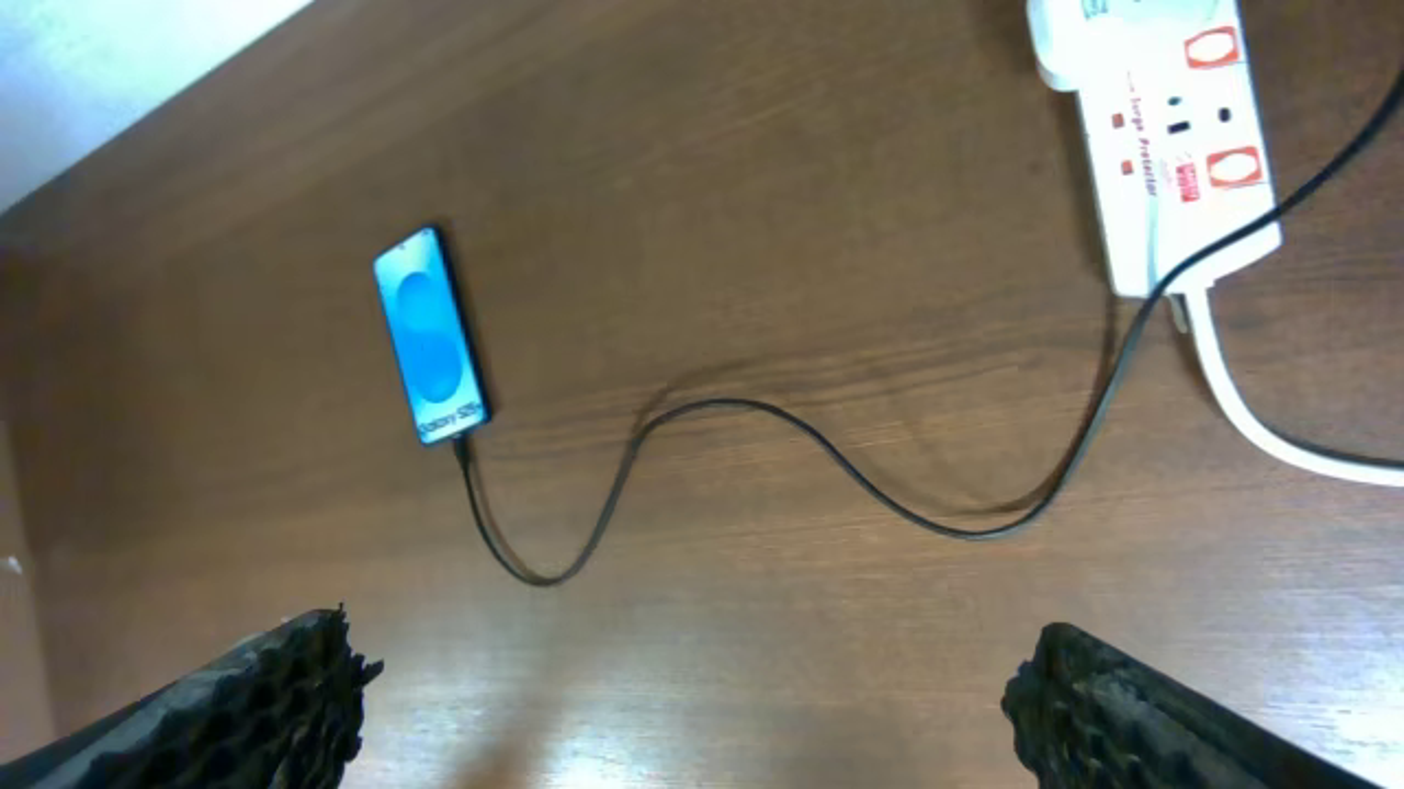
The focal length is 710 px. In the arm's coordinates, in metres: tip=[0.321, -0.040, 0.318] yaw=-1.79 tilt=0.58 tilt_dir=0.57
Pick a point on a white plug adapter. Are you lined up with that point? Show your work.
White plug adapter: pixel (1148, 55)
Spot straight below the gripper: (951, 442)
Offset right in the image ~ 0.086 m
Offset up in the image ~ 0.182 m
Image right, in the arm's axes = (cos(yaw), sin(yaw)) = (cos(-1.79), sin(-1.79)) = (-0.217, -0.976)
Image up, in the arm's axes = (-sin(yaw), cos(yaw)) = (0.976, -0.217)
Move = offset right * image right + offset up * image up = 0.086 * (-0.217, -0.976) + 0.182 * (0.976, -0.217) = (0.159, -0.123) m
Goal = tip + move = (0.321, -0.040) + (0.159, -0.123) = (0.480, -0.163) m
Distance to move = sqrt(0.159**2 + (-0.123)**2) = 0.201 m
Lined up (within 0.02 m)? 0.201 >= 0.02, so no
